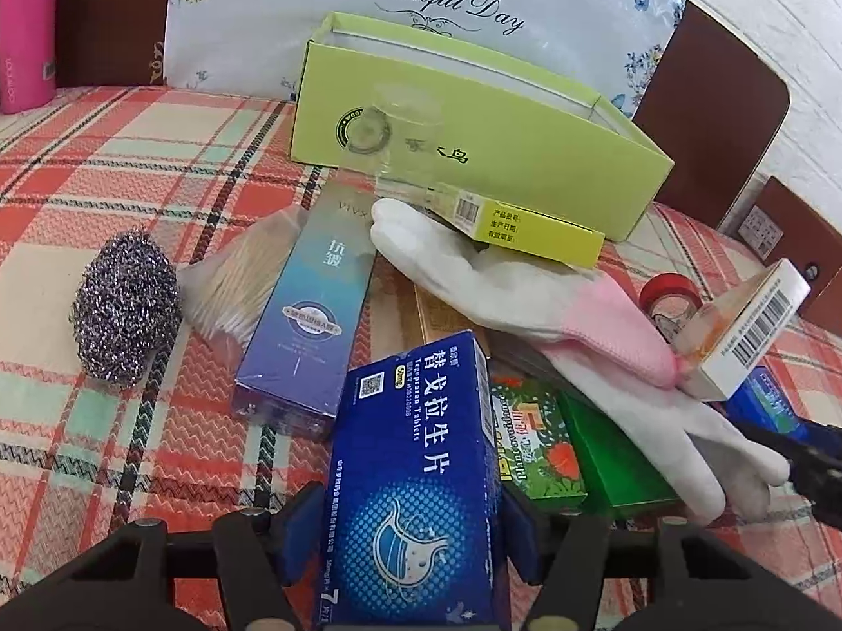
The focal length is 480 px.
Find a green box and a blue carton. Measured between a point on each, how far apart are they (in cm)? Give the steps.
Green box: pixel (526, 134), depth ≈ 29.3 cm
Blue carton: pixel (289, 378), depth ≈ 16.8 cm
Offset in the image plane ≈ 20.7 cm
Depth offset = 29.3 - 16.8 = 12.5 cm
Distance = √(offset in the image plane² + depth offset²) = √(20.7² + 12.5²) = 24.2 cm
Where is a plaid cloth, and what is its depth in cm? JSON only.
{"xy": [24, 460], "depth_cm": 13.4}
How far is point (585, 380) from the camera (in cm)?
19.9
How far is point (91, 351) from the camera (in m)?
0.147
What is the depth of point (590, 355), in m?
0.200
